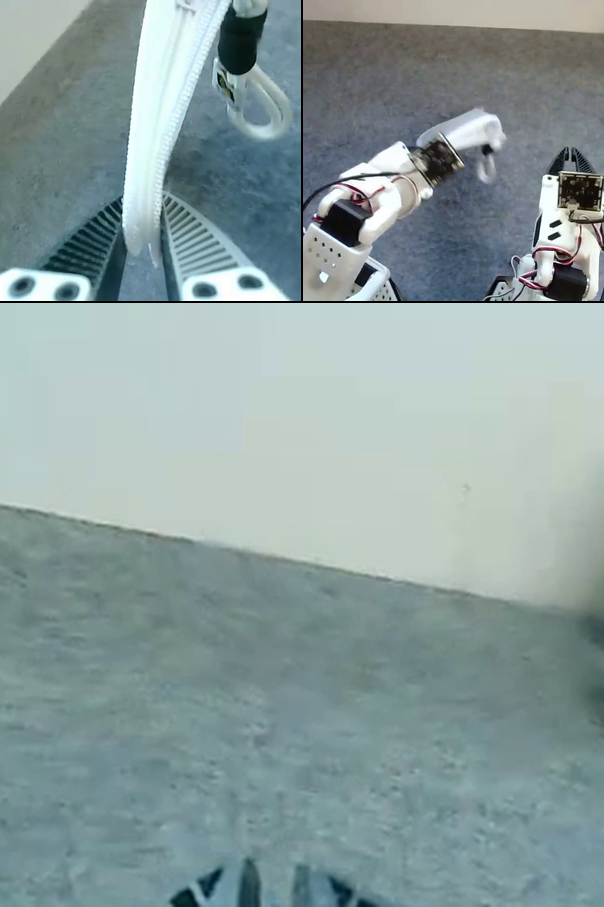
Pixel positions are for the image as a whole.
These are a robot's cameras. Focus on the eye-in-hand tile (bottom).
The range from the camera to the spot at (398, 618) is 0.518m.
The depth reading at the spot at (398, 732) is 0.439m.
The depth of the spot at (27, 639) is 0.424m.
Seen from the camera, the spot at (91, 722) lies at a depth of 0.392m.
